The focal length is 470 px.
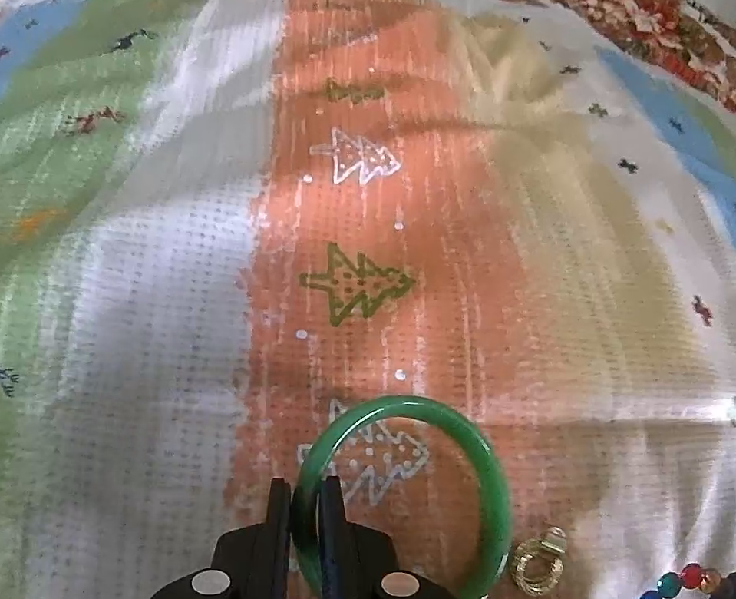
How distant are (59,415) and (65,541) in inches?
1.70

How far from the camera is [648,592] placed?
0.129 metres

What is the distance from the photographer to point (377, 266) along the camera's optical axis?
189 mm

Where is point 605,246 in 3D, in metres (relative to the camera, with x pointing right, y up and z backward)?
(0.125, 0.032, -0.226)

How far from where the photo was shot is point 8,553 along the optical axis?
0.098 metres

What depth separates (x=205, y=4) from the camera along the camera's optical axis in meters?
0.305

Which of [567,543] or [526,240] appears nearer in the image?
[567,543]

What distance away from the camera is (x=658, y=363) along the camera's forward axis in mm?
190

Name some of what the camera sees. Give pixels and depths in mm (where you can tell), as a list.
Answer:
- striped cloth [64, 332]: 144 mm
- green bangle [490, 478]

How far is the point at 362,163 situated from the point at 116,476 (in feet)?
0.562

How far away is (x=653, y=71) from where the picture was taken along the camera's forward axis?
447 millimetres

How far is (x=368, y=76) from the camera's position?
0.889 feet

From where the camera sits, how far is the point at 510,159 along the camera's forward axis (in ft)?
0.825

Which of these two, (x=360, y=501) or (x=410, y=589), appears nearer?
(x=410, y=589)

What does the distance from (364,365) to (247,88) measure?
0.587ft

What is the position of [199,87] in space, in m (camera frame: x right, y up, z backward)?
(-0.091, 0.126, -0.241)

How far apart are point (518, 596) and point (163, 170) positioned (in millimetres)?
225

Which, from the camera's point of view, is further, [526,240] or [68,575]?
[526,240]
